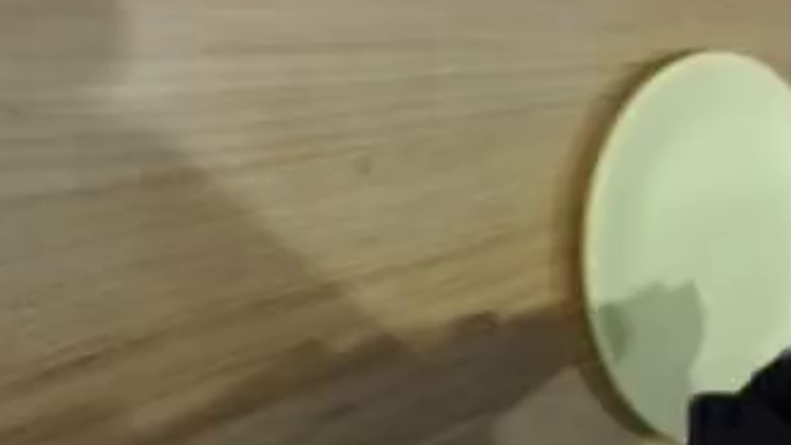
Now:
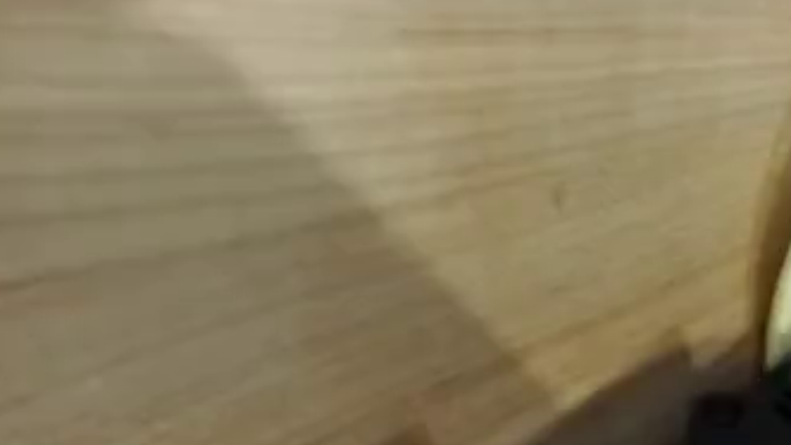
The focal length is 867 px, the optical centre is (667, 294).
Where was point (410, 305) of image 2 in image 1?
[231, 242]
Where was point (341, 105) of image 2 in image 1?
[161, 99]
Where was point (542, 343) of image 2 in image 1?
[359, 279]
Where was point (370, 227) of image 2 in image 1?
[194, 184]
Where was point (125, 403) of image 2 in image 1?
[0, 293]
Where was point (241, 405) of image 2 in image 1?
[91, 303]
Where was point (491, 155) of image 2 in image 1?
[297, 136]
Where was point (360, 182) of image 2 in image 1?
[181, 152]
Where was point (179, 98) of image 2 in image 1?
[33, 94]
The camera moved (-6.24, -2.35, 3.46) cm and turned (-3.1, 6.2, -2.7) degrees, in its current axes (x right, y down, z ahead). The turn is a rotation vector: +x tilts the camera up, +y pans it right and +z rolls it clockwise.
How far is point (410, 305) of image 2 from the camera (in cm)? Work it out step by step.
In image 1: (231, 242)
Lens distortion: small
Without the rotation = (231, 242) rotated by (3.1, -6.2, 2.7) degrees = (108, 166)
Disparity in x = 108 - 410 = -302 px
Pixels from centre = 108 - 667 = -559 px
Depth = (focal length * move right - pixels from centre * move ahead) / disparity = (867 * (-6.24) - (-559) * 3.46) / (-302) = (-5410.08 - (-1934.14)) / (-302) = -3475.94 / (-302) = 11.5 cm
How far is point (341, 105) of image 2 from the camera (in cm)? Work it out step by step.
In image 1: (161, 99)
Lens distortion: small
Without the rotation = (161, 99) rotated by (3.1, -6.2, 2.7) degrees = (29, 4)
Disparity in x = 29 - 341 = -312 px
Pixels from centre = 29 - 667 = -638 px
Depth = (focal length * move right - pixels from centre * move ahead) / disparity = (867 * (-6.24) - (-638) * 3.46) / (-312) = (-5410.08 - (-2207.48)) / (-312) = -3202.6 / (-312) = 10.3 cm
